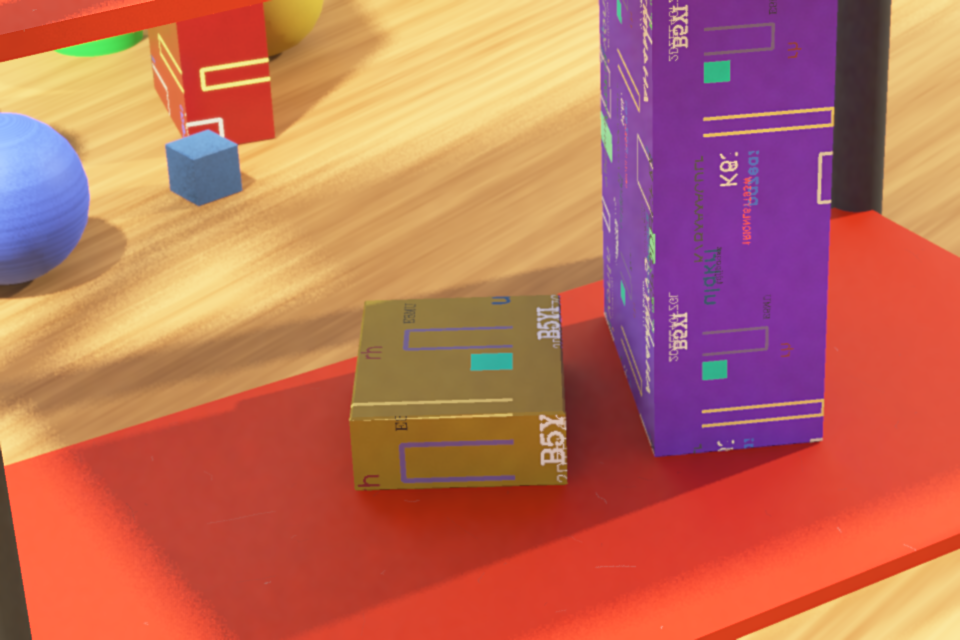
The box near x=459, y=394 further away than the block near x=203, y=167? No.
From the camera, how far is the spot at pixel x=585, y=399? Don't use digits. Seventy-eight centimetres.
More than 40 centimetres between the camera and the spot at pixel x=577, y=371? Yes.
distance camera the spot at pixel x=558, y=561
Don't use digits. Sixty-nine centimetres.
